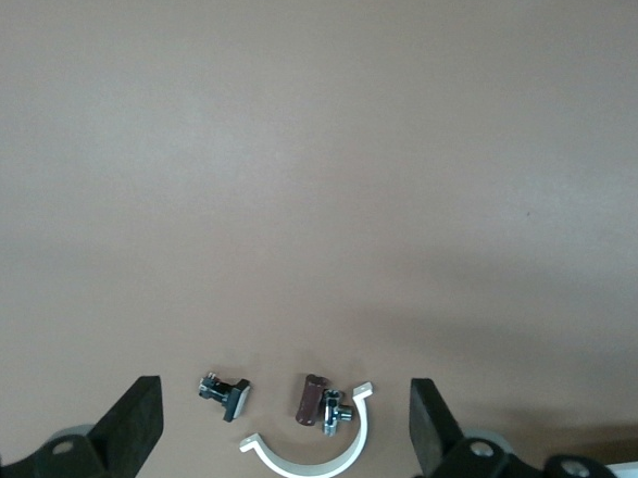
3D distance between pixel (64, 57) and pixel (448, 183):
531 mm.
depth at pixel (448, 183):
547 mm.
d(pixel (36, 59), pixel (186, 444)):
568 mm.
distance from pixel (330, 401) to pixel (21, 38):
634 mm.
pixel (330, 401) depth (from camera):
562 mm.
